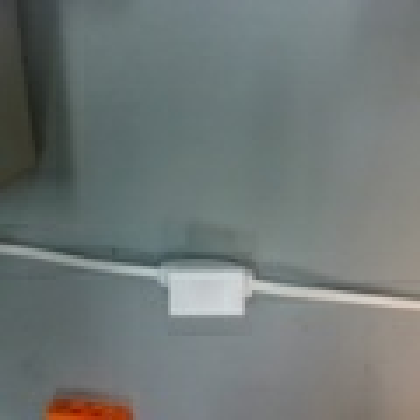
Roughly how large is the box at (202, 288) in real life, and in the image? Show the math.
Real size ≈ 4.7 cm
Opposite edges: (169, 288), (250, 288)
Apparent size = 250 − 169 = 81 px
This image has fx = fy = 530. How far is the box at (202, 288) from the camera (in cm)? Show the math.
Distance = focal length × real size ÷ apparent size = 530 × 4.7 ÷ 81 = 30.8 cm
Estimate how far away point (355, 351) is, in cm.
33.8
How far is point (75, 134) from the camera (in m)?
0.31
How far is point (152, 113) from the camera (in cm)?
30.1
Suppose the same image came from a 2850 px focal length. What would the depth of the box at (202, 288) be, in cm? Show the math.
Distance = focal length × real size ÷ apparent size = 2850 × 4.7 ÷ 81 = 165.4 cm
